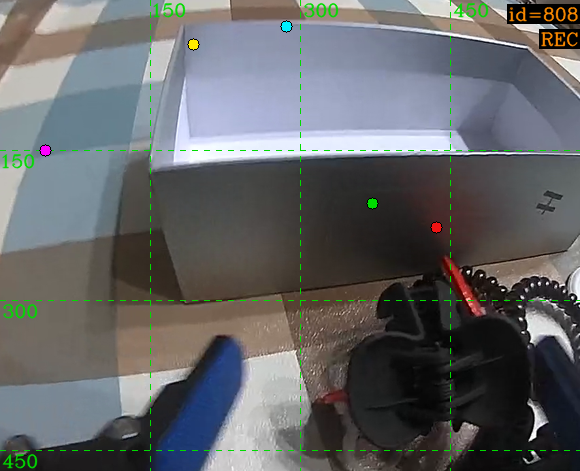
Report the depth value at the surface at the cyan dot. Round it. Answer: Depth: 17 cm.
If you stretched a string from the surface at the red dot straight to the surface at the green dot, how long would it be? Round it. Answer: About 3 cm, straight-line.
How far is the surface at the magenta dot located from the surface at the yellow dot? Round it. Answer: It's about 11 cm.
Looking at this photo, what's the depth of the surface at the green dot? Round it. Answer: 13 cm or so.
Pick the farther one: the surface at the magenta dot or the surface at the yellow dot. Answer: That's the surface at the magenta dot.
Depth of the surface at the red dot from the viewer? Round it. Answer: 14 cm.
